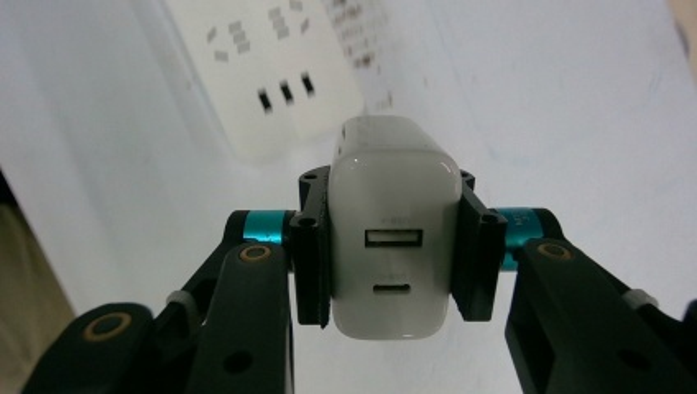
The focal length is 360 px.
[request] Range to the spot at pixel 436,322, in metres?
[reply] 0.098 m.
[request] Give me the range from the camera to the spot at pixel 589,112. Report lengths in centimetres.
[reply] 28.1 cm.
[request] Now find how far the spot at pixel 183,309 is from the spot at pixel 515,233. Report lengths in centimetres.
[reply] 7.7 cm.
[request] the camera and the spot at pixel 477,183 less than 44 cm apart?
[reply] Yep.
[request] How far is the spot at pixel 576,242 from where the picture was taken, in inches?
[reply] 11.0 in.
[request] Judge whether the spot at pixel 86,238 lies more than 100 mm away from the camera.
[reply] Yep.
